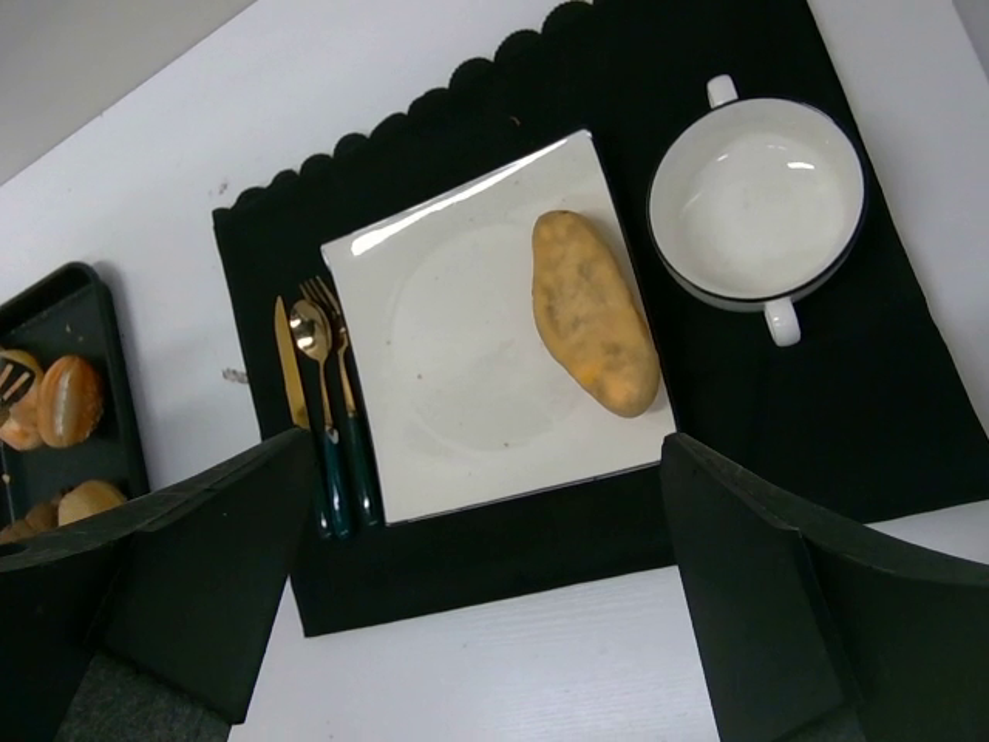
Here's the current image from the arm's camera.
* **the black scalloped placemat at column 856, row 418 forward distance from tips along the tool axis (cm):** 10.9
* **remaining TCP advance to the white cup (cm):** 21.2
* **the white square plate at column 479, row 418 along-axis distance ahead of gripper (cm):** 15.6
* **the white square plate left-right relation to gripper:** left
